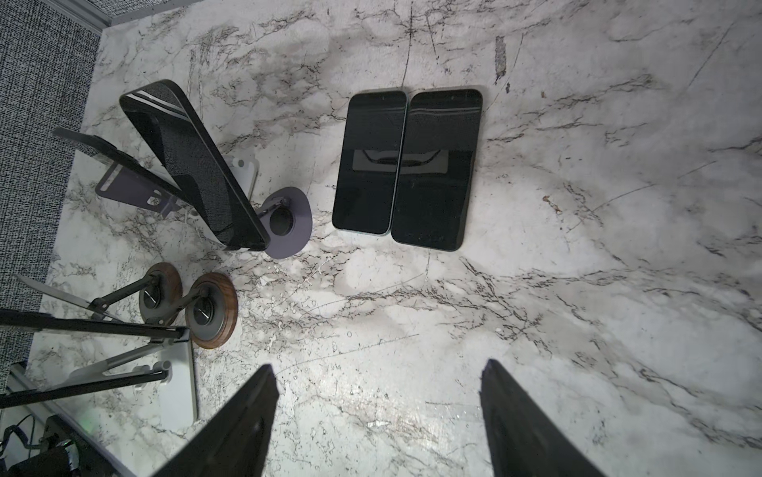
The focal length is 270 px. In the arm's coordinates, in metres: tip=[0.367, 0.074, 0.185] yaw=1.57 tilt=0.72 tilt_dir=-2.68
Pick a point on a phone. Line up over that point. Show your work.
Phone: at (443, 113)
Spot straight below the gripper: (434, 314)
Offset right in the image: about 0.018 m
Offset up in the image: about 0.182 m
Image right, in the arm's axes = (cos(yaw), sin(yaw)) = (cos(1.57), sin(1.57)) = (0.001, 1.000)
Image up, in the arm's axes = (-sin(yaw), cos(yaw)) = (-1.000, 0.001)
Move = offset right * image right + offset up * image up = 0.018 * (0.001, 1.000) + 0.182 * (-1.000, 0.001) = (-0.182, 0.018) m
New position = tip + move = (0.367, 0.074) + (-0.182, 0.018) = (0.185, 0.092) m
Length of the move = sqrt((-0.182)^2 + 0.018^2) = 0.183 m
Lined up already (within 0.02 m)? 0.183 >= 0.02, so no
